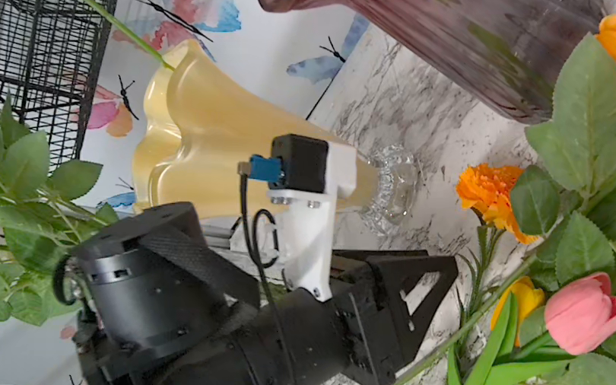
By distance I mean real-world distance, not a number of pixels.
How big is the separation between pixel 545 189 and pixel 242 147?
0.737 feet

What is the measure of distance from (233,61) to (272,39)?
0.061 meters

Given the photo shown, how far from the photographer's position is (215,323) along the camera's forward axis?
27.1cm

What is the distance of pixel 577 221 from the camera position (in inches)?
10.68

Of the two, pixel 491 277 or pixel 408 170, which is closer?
pixel 491 277

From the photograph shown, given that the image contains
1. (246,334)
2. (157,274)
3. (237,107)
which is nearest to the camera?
(157,274)

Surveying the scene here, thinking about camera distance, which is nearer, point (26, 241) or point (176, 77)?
point (176, 77)

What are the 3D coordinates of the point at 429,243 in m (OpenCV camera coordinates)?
(0.115, 0.044, 0.461)

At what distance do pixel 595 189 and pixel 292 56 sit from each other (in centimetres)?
50.7

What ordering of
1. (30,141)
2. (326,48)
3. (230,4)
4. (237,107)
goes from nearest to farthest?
(237,107), (30,141), (230,4), (326,48)

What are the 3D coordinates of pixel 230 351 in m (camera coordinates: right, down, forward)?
(-0.036, 0.076, 0.273)

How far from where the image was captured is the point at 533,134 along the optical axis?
304mm

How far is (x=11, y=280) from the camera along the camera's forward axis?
0.506 meters

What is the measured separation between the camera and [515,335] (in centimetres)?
30.7

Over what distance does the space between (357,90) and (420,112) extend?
14.5cm

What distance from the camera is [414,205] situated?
0.492m

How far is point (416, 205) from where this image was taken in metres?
0.488

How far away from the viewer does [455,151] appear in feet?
1.477

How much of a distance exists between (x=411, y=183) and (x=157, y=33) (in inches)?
14.95

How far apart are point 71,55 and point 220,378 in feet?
1.440

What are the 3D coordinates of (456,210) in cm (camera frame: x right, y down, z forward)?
(13.4, 1.4, 43.5)

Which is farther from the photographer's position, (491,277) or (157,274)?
(491,277)

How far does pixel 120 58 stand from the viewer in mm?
724
